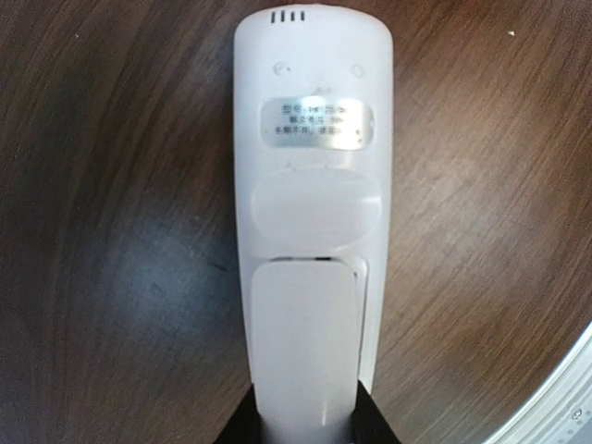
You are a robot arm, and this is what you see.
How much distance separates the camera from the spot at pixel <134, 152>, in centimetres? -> 9.0 centimetres.
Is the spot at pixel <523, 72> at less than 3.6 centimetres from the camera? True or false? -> False.
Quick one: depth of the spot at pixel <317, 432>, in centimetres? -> 6.6 centimetres.
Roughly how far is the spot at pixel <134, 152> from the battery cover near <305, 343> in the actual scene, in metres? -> 0.079 metres.
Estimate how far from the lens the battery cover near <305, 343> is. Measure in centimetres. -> 7.0 centimetres.
